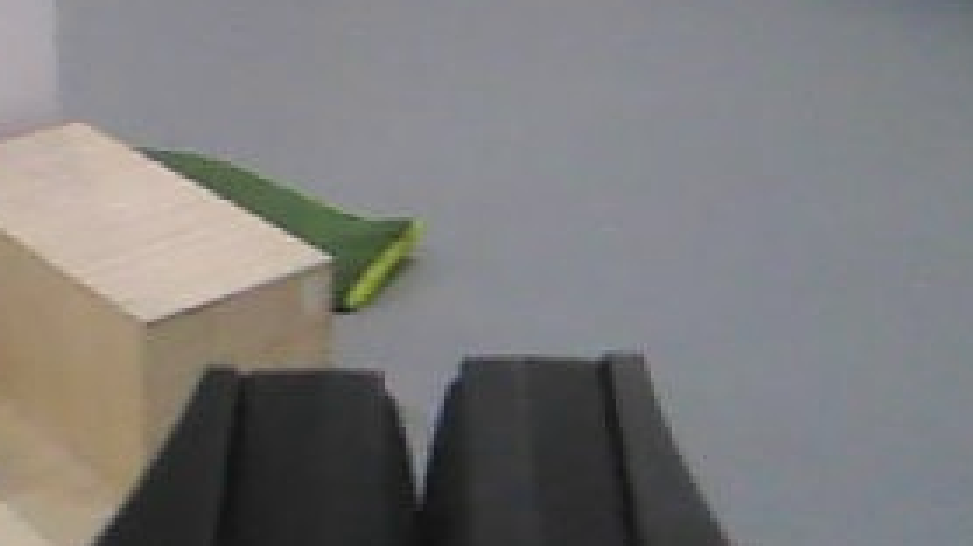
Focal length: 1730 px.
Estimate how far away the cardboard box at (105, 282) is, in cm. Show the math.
Actual size ≈ 29.8 cm
Endpoints: (19, 400), (183, 178)
Size in the image = √((183 - 19)² + (400 - 178)²) = 276 px
Distance = focal length × actual size / size in the image = 1730 × 29.8 / 276 = 186.8 cm
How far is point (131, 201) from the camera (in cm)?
192.0
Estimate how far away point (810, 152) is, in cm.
289.2
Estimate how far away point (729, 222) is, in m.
2.60
